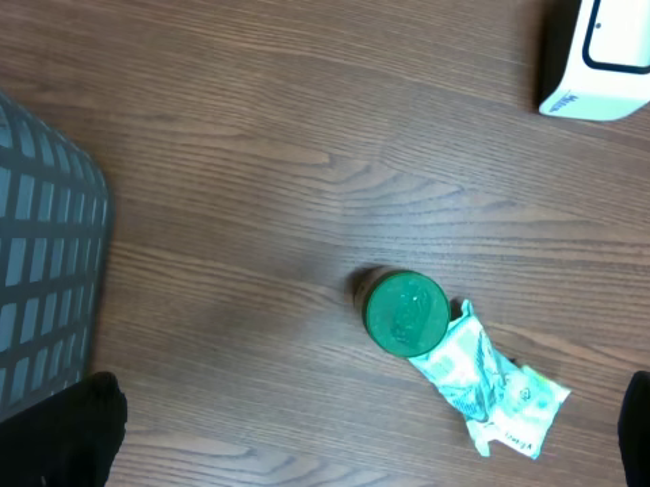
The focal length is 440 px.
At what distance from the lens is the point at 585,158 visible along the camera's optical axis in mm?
422

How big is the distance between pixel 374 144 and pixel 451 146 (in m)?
0.075

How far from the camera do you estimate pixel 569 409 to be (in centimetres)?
42.0

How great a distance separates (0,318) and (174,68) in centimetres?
26.9

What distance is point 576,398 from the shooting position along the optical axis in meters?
0.420

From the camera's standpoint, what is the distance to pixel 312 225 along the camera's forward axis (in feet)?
1.359

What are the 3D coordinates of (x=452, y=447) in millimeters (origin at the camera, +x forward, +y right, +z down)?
(416, 124, 196)

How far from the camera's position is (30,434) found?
0.071 meters

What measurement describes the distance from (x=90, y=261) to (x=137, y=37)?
0.213m

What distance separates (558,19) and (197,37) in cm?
33.7

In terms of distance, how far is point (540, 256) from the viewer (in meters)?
0.420

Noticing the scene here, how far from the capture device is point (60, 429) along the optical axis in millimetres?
76

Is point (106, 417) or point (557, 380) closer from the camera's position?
point (106, 417)

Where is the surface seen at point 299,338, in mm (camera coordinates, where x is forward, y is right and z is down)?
(413, -23, 89)

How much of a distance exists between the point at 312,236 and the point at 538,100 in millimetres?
258

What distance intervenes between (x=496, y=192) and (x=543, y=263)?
0.275ft

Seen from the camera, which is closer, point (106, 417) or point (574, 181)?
point (106, 417)

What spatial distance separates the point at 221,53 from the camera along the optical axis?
0.414m

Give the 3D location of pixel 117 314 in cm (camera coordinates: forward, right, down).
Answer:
(40.9, -18.9, 6.5)

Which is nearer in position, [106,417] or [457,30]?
[106,417]

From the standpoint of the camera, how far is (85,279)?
13.73 inches
